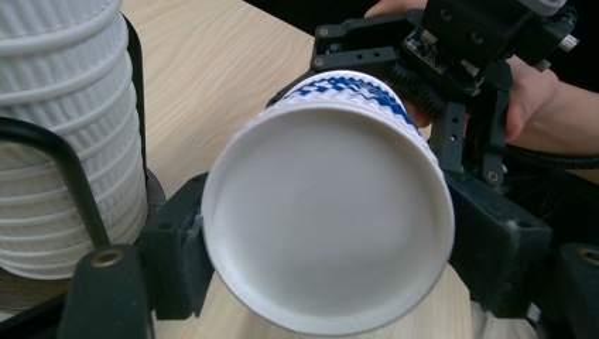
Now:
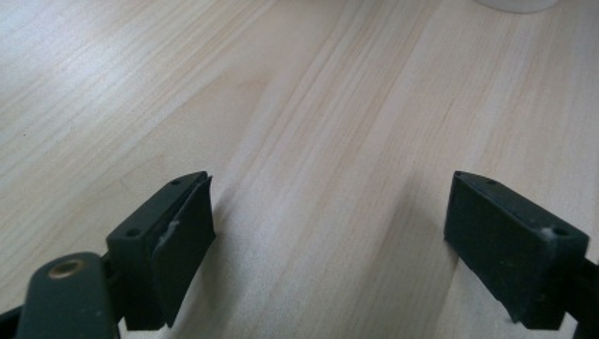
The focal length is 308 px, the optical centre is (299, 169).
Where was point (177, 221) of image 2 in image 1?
on the gripper
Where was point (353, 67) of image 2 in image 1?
out of view
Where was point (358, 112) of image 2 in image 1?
out of view
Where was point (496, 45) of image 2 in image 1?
out of view
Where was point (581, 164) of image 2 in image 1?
out of view
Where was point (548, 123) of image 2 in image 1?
out of view
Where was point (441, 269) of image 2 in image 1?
out of view
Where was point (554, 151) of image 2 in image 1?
out of view
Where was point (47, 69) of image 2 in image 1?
out of view
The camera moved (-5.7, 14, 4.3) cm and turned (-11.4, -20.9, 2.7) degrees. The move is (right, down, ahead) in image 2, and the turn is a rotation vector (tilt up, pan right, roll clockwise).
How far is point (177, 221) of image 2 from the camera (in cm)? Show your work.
In image 1: it moves with the camera, so can't triangulate
Depth ≈ 7.0 cm
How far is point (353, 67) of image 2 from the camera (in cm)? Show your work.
In image 1: out of view, so can't triangulate
Depth ≈ 13.9 cm
